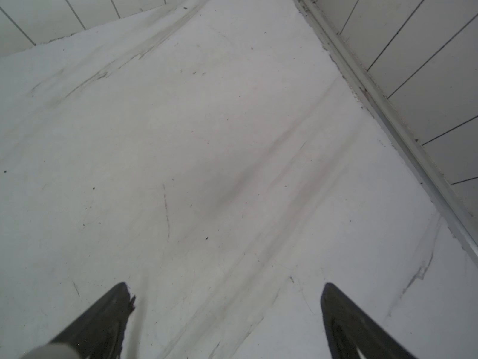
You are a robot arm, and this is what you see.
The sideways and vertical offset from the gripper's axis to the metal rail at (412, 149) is 25 centimeters right and 0 centimeters up.
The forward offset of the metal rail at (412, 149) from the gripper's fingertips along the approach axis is 19 centimeters.
